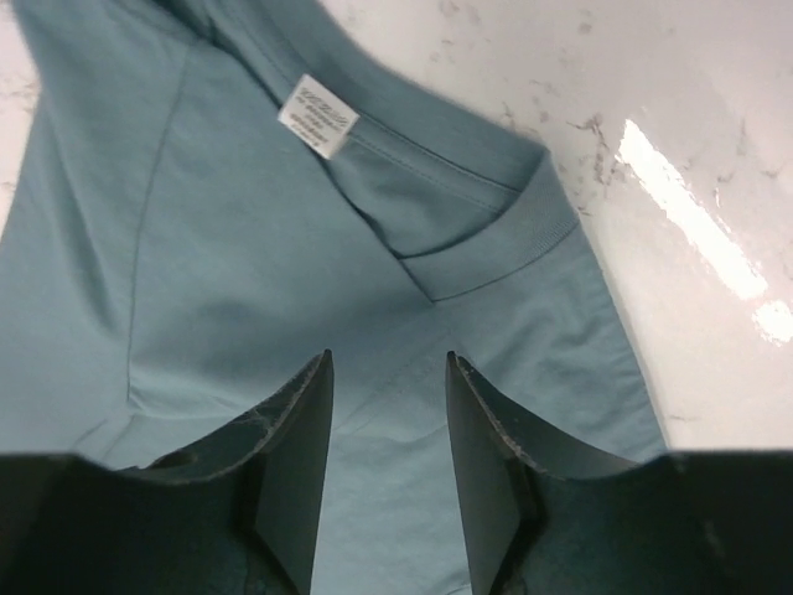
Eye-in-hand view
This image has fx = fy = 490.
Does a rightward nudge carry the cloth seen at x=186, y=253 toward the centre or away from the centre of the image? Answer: toward the centre
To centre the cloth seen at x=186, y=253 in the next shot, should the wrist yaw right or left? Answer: left
